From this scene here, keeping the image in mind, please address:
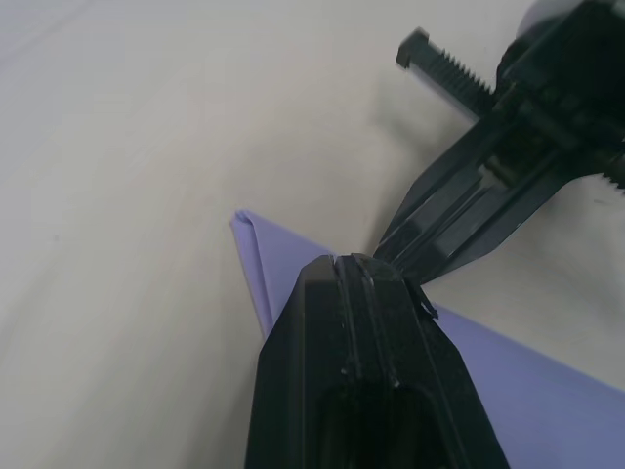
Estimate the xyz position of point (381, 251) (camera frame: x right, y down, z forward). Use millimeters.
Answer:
(20, 5, 111)

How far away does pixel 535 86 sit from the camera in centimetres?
10.6

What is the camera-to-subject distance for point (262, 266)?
112 millimetres

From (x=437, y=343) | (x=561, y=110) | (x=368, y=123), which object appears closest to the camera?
(x=437, y=343)

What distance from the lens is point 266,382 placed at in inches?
2.40

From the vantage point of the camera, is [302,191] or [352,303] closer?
[352,303]

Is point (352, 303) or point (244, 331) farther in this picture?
point (244, 331)

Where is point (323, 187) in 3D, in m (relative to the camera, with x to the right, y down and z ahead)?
(0.004, -0.017, 0.141)

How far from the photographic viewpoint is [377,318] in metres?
0.064

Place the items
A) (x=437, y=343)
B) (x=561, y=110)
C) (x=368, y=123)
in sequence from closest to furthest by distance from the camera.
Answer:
(x=437, y=343), (x=561, y=110), (x=368, y=123)

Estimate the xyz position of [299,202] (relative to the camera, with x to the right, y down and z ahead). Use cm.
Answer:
(-0.5, -1.1, 13.6)

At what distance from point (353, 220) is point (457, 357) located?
0.251 ft

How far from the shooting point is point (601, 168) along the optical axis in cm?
10.8

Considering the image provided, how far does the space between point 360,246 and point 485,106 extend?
63 mm

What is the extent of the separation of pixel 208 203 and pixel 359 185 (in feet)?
0.181

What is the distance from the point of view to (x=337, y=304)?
2.59 inches

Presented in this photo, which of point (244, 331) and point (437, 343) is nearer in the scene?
point (437, 343)

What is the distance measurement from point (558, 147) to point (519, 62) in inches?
1.06

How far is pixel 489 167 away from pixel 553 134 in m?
0.020

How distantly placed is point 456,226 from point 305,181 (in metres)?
0.057

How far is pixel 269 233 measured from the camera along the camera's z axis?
0.122 meters

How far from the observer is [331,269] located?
7.7cm

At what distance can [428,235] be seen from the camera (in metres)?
0.109
